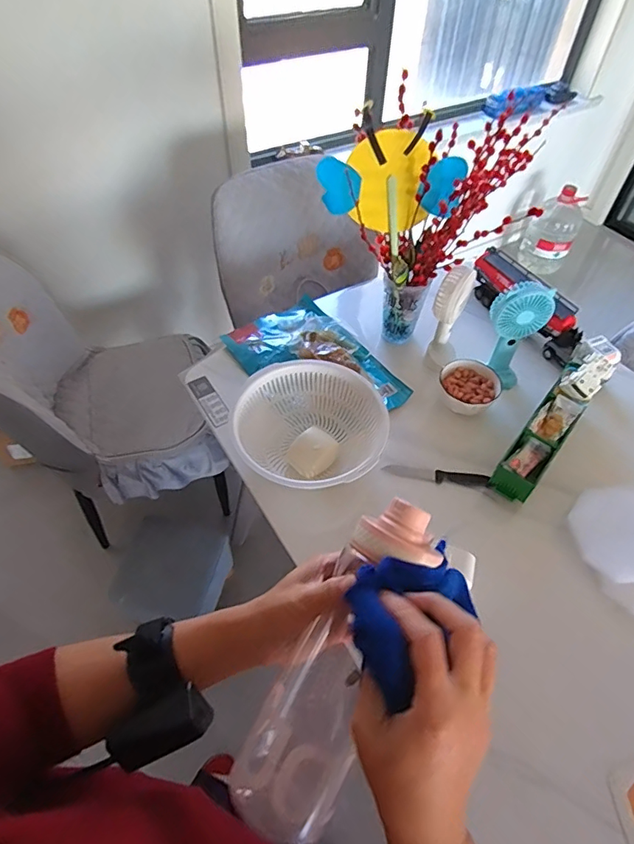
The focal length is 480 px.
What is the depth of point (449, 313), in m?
0.87
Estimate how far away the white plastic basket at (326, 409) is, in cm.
82.9
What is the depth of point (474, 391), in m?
0.88
